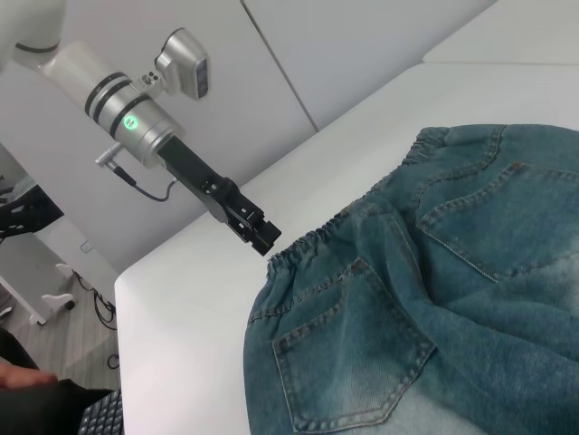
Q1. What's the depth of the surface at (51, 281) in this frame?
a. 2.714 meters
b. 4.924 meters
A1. a

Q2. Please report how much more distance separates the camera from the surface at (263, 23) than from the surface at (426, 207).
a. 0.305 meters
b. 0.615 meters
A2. a

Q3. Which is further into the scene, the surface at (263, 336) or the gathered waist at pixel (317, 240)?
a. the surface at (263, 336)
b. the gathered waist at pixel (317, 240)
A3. b

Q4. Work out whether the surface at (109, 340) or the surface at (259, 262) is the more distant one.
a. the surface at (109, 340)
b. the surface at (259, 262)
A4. a

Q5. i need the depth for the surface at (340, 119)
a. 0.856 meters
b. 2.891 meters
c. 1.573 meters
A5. a

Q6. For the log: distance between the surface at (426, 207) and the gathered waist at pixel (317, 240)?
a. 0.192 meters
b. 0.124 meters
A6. b

